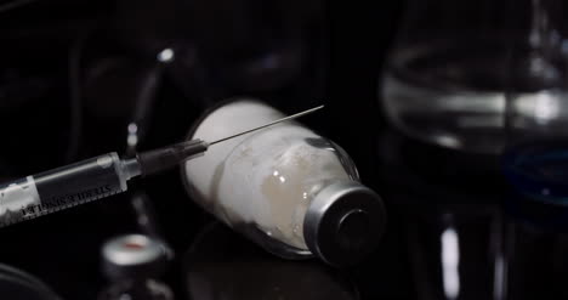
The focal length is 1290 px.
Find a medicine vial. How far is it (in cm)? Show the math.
Pixel: (284, 186)
Endpoints: (192, 130), (376, 244)
Apparent span = √((376 - 192)² + (244 - 130)²) = 216 px
Real span ≈ 5.2 cm
Distance = focal length × real span / apparent span = 1290 × 5.2 / 216 = 31.1 cm
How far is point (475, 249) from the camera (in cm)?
33.6
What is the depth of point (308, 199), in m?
0.31
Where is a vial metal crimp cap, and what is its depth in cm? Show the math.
Pixel: (345, 224)
Endpoints: (322, 259), (367, 187)
Apparent span = √((367 - 322)² + (259 - 187)²) = 85 px
Real span ≈ 2.0 cm
Distance = focal length × real span / apparent span = 1290 × 2.0 / 85 = 30.4 cm
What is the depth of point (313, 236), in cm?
29.9
